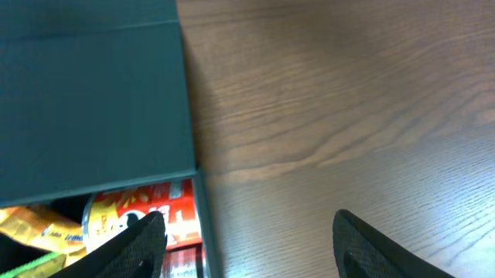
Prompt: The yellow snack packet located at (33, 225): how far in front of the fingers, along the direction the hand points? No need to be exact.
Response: Around 9 cm

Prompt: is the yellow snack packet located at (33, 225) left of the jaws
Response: Yes

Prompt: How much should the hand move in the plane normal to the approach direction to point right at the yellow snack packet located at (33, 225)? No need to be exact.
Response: 19 cm left; 9 cm down

